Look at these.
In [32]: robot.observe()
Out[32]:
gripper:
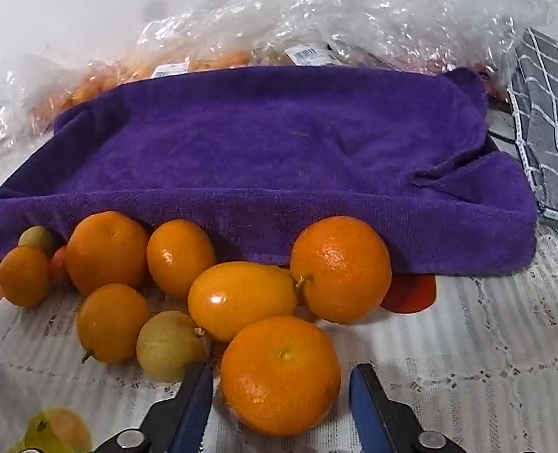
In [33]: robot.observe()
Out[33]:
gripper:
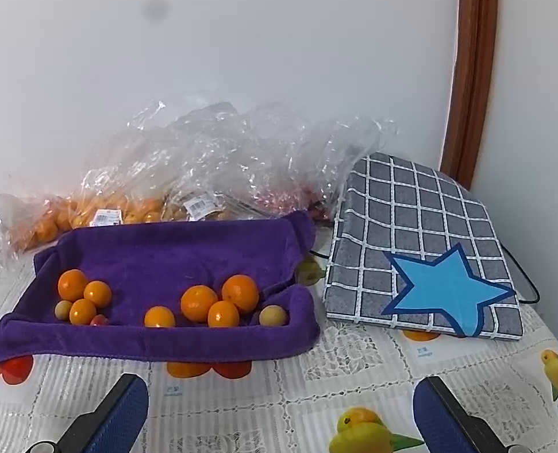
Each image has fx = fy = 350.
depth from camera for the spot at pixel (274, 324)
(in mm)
335
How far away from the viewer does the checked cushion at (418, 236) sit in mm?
453
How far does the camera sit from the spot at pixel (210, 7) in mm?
492
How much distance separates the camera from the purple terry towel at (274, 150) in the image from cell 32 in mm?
245
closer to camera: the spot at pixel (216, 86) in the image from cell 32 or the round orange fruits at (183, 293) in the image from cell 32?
round orange fruits at (183, 293) in the image from cell 32
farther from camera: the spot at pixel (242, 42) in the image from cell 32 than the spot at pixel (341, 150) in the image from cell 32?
yes
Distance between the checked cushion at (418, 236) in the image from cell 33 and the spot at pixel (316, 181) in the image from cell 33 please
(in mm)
158
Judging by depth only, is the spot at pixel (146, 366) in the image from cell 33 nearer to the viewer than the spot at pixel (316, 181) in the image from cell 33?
yes
